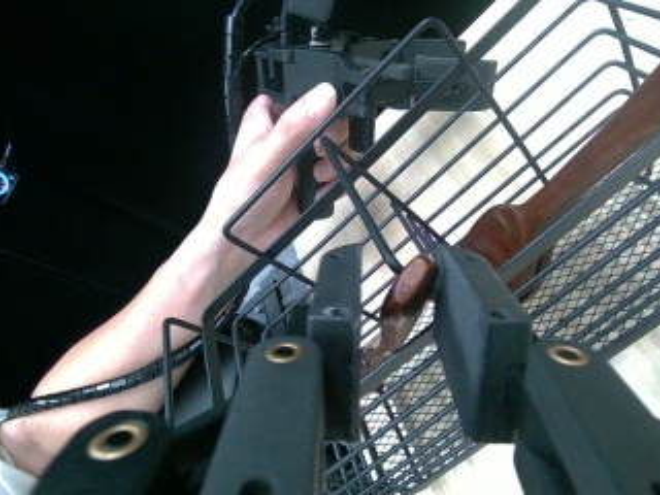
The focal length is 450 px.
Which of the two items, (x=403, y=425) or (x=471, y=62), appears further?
(x=403, y=425)

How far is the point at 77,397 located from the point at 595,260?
34.7 centimetres

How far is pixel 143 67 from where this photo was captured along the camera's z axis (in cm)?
89.8

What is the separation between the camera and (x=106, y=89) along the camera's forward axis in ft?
3.016

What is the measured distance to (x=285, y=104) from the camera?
0.801 feet

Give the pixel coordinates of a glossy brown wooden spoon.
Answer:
[401, 295]

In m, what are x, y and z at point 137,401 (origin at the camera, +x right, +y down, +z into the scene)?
(-0.139, 0.111, 0.330)

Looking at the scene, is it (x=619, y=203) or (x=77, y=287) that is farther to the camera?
(x=77, y=287)

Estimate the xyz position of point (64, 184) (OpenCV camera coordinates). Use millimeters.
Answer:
(-621, -148, 1080)

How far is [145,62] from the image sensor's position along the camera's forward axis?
0.895m

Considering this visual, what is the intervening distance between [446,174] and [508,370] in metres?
0.260

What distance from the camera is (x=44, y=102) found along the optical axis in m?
0.906

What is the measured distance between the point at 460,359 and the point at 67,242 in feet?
3.870

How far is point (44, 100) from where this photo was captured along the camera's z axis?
2.965 feet

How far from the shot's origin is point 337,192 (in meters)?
0.174

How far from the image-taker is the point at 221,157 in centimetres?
113.0

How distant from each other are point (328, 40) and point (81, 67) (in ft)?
2.664

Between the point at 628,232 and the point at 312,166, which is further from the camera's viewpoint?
the point at 312,166
